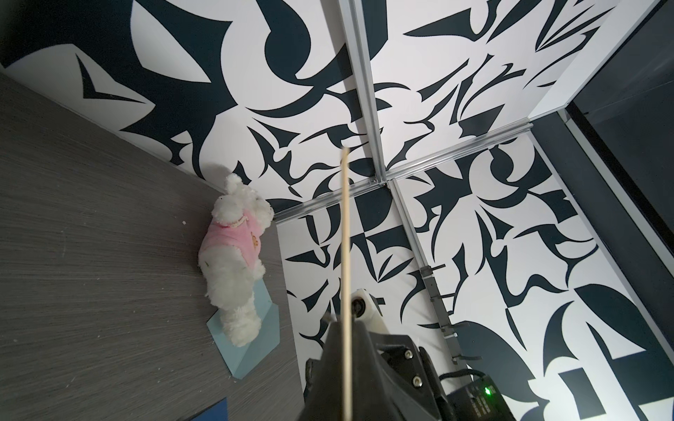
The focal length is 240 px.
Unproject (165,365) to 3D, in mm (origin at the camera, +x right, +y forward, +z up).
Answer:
(-251, 332, -216)

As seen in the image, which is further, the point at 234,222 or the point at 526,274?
the point at 526,274

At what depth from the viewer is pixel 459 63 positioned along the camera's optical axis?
49.6 cm

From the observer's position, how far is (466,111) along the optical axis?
26.19 inches

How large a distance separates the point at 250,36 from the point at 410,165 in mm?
639

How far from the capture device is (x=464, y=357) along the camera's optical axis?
63.7cm

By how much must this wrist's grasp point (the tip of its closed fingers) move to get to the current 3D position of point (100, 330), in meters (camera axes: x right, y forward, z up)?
(-0.284, 0.179, -0.090)

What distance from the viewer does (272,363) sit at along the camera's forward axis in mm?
576

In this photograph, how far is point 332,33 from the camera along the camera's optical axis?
0.361 meters

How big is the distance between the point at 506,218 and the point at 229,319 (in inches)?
31.81

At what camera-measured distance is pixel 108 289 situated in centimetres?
29.6

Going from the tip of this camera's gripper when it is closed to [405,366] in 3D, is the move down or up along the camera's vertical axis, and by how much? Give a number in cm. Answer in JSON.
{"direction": "down", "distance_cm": 7.7}

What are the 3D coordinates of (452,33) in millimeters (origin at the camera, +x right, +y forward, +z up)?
(197, 426, 286)

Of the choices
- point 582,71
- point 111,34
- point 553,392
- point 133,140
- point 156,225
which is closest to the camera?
point 111,34

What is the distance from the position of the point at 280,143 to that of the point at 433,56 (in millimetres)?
363

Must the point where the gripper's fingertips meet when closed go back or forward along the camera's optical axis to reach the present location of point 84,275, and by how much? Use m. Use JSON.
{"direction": "forward", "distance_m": 0.181}

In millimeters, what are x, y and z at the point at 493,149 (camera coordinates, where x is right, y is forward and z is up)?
(526, 828, 175)

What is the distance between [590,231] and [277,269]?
37.32 inches

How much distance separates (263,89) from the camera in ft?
1.357

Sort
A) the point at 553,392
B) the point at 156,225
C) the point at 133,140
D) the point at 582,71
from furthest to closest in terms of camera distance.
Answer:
1. the point at 582,71
2. the point at 553,392
3. the point at 133,140
4. the point at 156,225

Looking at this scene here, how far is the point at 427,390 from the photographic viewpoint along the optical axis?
186 mm

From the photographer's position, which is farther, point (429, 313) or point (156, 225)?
point (429, 313)

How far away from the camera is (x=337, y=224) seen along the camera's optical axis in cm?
86.5

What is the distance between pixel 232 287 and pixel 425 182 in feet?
2.306

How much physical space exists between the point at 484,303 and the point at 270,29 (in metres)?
0.810

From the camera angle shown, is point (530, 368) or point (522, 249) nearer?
point (530, 368)

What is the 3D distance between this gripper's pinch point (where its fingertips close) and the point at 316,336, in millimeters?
765
